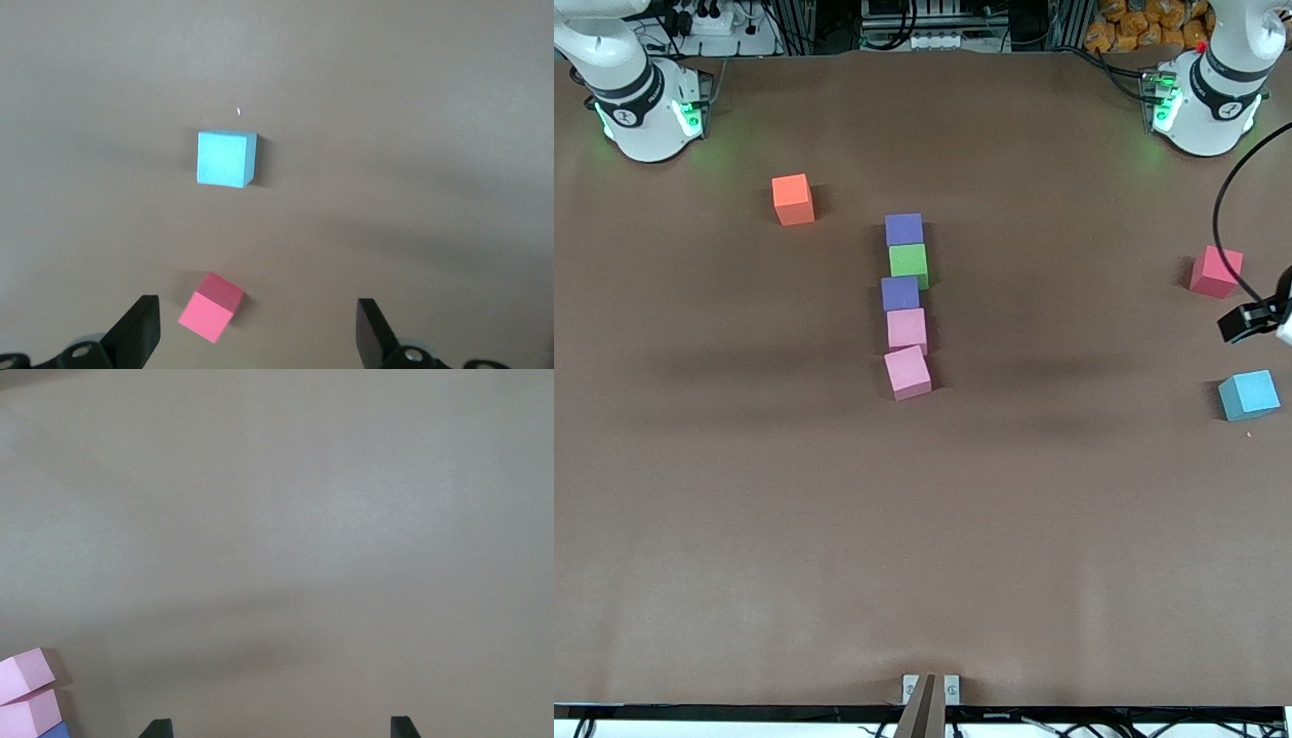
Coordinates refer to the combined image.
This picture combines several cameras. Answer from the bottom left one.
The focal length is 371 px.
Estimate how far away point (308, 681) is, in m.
0.638
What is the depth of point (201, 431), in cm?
59.2
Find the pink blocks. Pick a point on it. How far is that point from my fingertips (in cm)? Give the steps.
Where the fingertips would meet: pixel (283, 722), depth: about 16.4 cm
Pink blocks: pixel (26, 674), depth: about 58.2 cm
Ahead = object depth - fingertip depth = 58.2 - 16.4 = 41.8 cm
Right of the fingertips: about -43.7 cm
Down from the fingertips: about 7.8 cm
Distance = sqrt(ahead^2 + right^2 + down^2) = sqrt(41.8^2 + (-43.7)^2 + 7.8^2) = 61.0 cm
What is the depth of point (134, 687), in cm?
64.5
